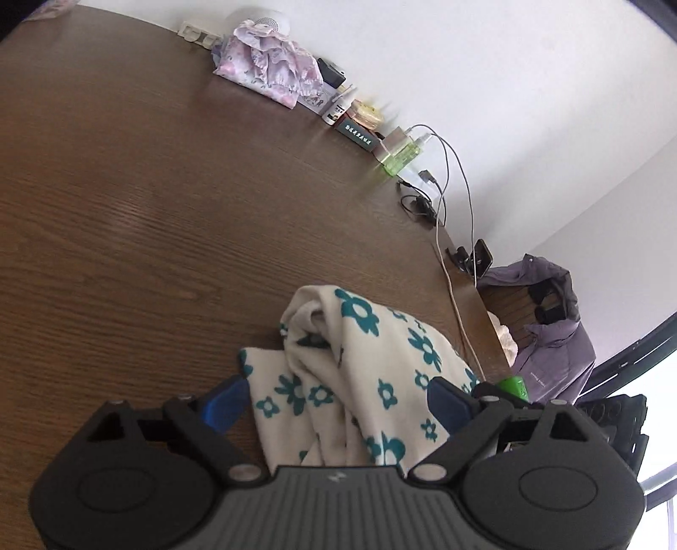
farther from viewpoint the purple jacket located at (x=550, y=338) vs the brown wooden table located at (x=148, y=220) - the purple jacket
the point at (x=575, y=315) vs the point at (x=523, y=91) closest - the point at (x=523, y=91)
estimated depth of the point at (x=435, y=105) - 64.3 centimetres
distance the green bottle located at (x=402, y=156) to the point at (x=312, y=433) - 61.8 centimetres
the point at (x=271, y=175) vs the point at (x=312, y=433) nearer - the point at (x=312, y=433)
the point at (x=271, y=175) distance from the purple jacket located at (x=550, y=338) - 87.1 centimetres
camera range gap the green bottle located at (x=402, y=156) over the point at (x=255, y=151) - 30.9 centimetres
